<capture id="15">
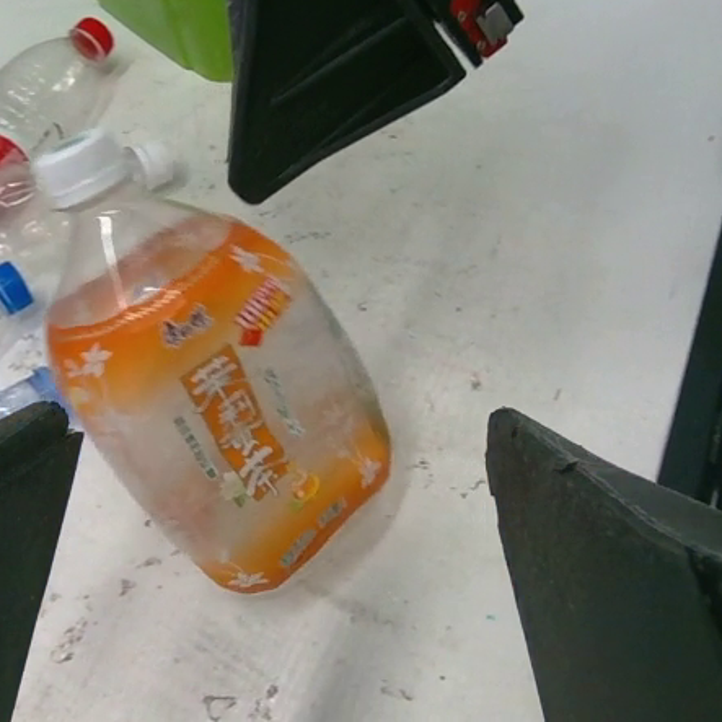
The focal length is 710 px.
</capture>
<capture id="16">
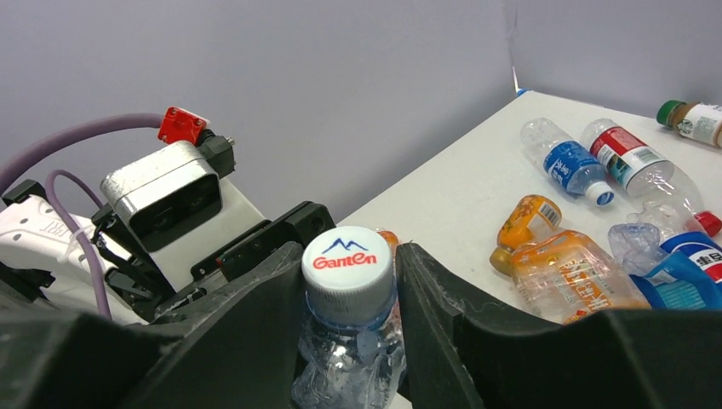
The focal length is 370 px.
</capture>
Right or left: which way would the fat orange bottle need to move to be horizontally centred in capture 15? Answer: right
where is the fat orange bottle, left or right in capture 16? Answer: right
